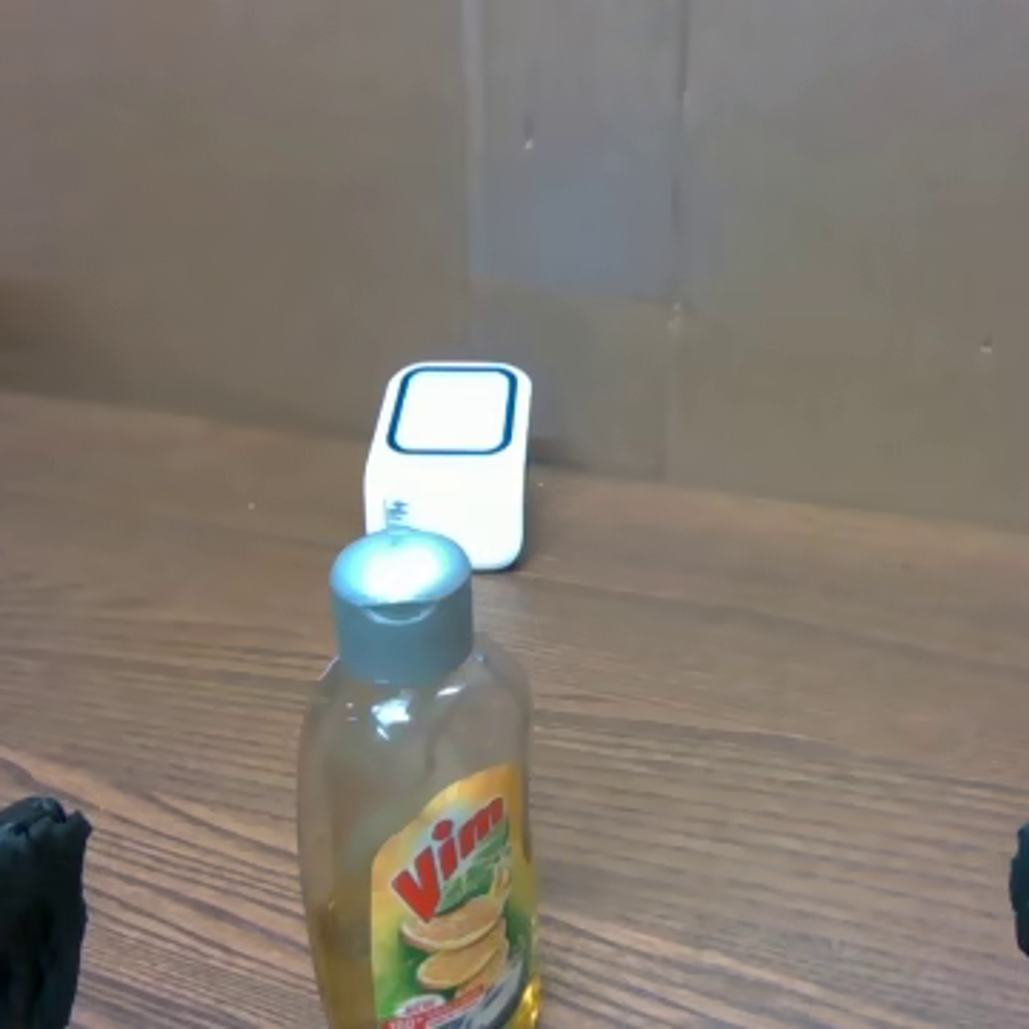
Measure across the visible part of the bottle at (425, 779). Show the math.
True size ≈ 5.5 cm
Edges: (302, 783), (528, 776)
Size in the image = √((528 - 302)² + (783 - 776)²) = 226 px
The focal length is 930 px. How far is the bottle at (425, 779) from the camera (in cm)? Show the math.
Depth = focal length × true size / size in the image = 930 × 5.5 / 226 = 22.6 cm
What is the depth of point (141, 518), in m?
0.59
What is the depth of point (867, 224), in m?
0.55
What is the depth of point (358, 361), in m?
0.71
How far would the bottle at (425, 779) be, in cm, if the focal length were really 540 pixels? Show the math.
Depth = focal length × true size / size in the image = 540 × 5.5 / 226 = 13.1 cm
